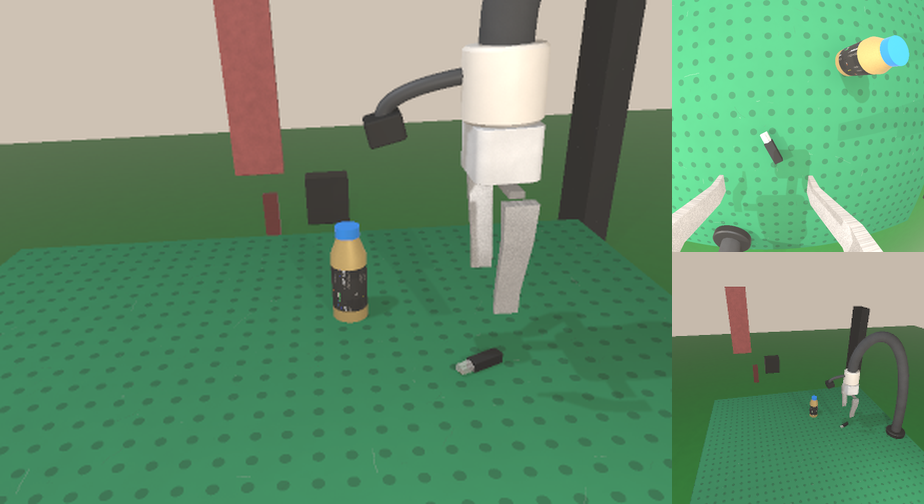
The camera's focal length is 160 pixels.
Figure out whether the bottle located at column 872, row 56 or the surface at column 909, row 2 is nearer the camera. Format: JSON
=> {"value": "bottle located at column 872, row 56"}
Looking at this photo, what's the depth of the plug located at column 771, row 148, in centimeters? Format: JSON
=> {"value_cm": 24.6}
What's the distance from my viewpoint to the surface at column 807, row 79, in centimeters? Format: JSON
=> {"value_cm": 24.3}
